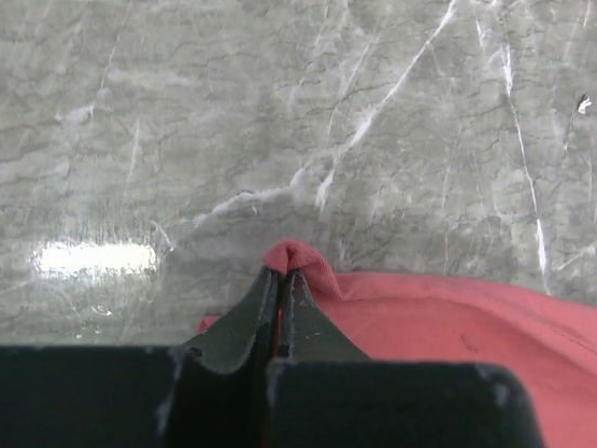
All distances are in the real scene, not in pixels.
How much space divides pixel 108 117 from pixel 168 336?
0.349 feet

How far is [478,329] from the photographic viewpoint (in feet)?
0.804

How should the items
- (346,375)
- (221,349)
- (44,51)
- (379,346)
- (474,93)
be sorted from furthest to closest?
(474,93)
(379,346)
(44,51)
(221,349)
(346,375)

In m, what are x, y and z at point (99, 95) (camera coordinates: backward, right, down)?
(-0.198, -0.094, -0.060)

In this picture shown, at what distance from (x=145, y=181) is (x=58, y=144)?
0.041 meters

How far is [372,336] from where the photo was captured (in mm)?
228

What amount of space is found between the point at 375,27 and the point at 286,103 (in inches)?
2.82

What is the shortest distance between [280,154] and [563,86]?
196mm

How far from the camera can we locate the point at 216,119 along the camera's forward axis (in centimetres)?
21.1

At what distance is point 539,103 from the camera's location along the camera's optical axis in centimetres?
26.4

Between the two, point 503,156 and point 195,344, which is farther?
point 503,156

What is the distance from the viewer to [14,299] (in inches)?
7.19

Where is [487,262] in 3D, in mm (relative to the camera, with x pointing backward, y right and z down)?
(-245, 111, 22)

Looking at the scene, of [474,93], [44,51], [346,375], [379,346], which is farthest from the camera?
[474,93]

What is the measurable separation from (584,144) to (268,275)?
24.9cm

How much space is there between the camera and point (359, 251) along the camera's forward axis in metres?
0.225

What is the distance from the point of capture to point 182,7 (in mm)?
211

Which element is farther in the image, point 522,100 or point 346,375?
point 522,100

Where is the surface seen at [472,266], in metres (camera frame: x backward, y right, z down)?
(-0.242, 0.101, 0.025)

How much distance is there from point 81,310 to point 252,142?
0.369ft

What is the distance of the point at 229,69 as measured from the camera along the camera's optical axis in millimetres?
215

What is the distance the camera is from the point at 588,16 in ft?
0.916

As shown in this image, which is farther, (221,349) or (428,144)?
(428,144)
